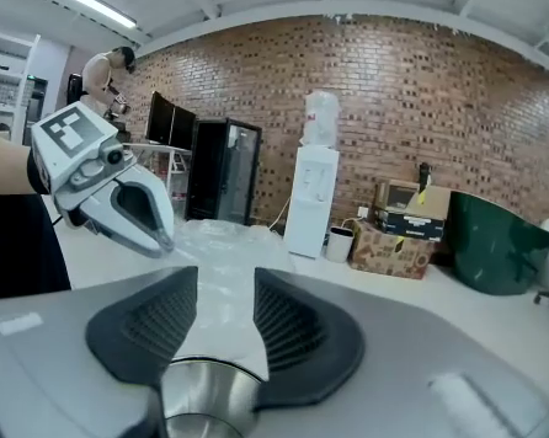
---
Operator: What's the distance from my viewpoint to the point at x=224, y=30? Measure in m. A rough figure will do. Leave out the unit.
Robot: 1.6
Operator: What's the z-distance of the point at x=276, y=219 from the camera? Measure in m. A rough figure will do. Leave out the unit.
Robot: 2.0
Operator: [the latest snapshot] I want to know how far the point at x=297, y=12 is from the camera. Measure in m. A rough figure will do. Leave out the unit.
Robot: 1.4
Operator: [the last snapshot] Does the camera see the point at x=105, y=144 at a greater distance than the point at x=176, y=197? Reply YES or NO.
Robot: NO
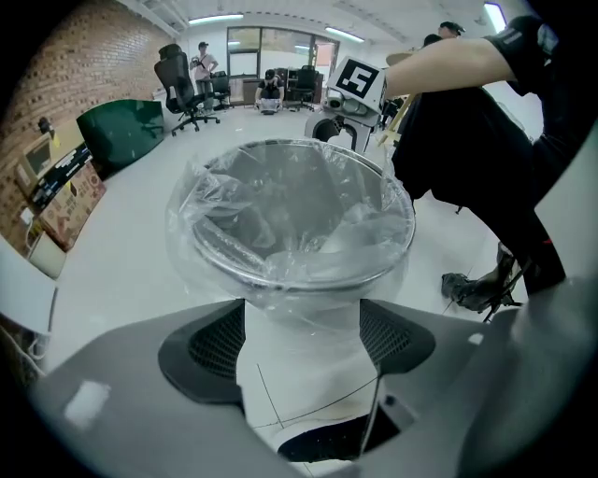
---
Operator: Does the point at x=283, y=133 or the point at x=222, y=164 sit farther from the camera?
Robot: point at x=283, y=133
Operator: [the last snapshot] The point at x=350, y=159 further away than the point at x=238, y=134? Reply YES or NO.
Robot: NO
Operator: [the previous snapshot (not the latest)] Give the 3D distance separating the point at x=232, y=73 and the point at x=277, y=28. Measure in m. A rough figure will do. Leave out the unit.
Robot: 0.8
